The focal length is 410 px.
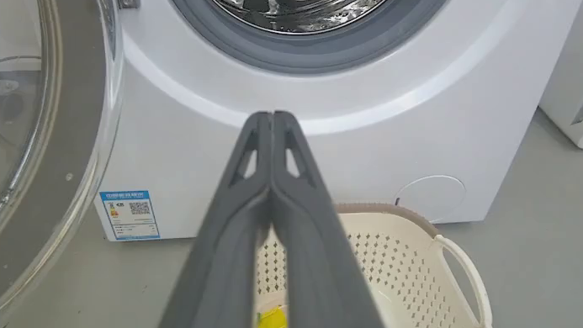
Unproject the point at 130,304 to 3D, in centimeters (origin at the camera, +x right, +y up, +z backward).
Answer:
(-23.2, -20.1, -61.5)

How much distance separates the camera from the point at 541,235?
71.9 cm

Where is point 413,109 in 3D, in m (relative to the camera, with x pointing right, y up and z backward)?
(0.153, 0.068, -0.518)

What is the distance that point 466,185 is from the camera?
63.1cm

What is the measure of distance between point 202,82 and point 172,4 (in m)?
0.100

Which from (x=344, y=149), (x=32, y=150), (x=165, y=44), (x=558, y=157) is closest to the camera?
(x=32, y=150)

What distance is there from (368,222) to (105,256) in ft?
1.368

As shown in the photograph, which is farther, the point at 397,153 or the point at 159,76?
the point at 397,153

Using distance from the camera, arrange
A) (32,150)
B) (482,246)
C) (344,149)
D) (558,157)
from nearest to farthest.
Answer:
(32,150) < (344,149) < (482,246) < (558,157)

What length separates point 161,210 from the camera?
1.994 ft

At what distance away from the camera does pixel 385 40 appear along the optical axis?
18.40 inches

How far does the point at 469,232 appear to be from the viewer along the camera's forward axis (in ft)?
2.359

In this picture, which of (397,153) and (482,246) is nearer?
(397,153)

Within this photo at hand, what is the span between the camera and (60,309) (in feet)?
1.994

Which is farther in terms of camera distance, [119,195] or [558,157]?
[558,157]

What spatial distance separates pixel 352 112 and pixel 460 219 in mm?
293

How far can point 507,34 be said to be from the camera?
45.5 centimetres

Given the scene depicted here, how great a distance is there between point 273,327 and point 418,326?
19.6cm

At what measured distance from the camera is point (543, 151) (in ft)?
2.862

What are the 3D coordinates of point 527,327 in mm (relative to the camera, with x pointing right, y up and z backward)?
(324, -224, -603)

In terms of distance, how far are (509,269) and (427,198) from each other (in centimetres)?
17.6

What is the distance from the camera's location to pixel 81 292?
626 millimetres

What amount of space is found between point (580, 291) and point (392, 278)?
0.294 meters
